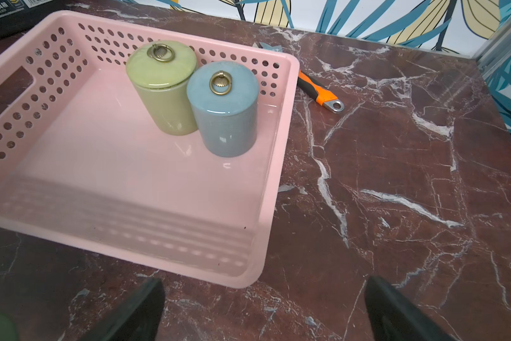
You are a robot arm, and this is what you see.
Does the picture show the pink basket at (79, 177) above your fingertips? Yes.
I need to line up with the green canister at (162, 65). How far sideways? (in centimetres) Left by 11.4 centimetres.
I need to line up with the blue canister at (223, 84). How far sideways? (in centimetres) Left by 4.5 centimetres.
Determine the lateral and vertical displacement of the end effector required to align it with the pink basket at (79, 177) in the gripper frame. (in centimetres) Left by 23.5 centimetres, down by 4.5 centimetres.
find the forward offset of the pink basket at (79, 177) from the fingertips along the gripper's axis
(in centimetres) About 17.1 centimetres.
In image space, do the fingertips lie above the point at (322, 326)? Yes.
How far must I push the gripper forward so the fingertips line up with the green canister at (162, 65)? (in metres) About 0.193 metres.
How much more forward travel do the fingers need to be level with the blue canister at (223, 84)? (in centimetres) About 17.6 centimetres.
